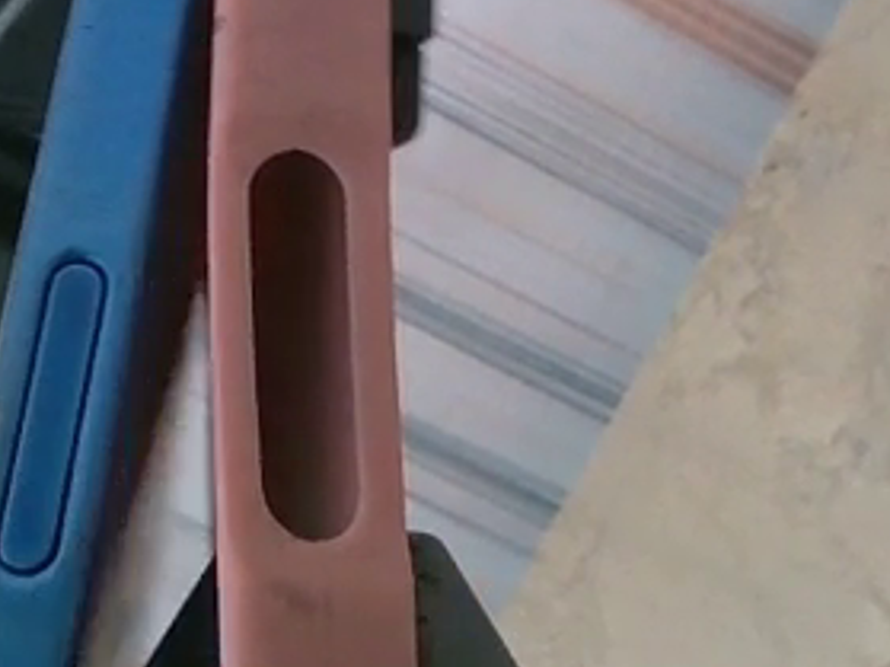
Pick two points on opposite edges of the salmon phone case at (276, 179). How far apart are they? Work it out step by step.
Physical size ~ 1.0 cm
Edge pixels: (207, 180), (386, 178)
Apparent size = sqrt((386 - 207)**2 + (180 - 178)**2) = 179 px
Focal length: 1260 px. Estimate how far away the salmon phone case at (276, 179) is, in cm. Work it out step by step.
Depth = focal length * physical size / apparent size = 1260 * 1.0 / 179 = 7.0 cm
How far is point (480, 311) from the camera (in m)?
0.74
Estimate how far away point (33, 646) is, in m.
0.08
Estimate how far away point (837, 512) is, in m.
0.47
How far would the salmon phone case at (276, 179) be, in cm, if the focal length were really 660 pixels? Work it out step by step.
Depth = focal length * physical size / apparent size = 660 * 1.0 / 179 = 3.7 cm
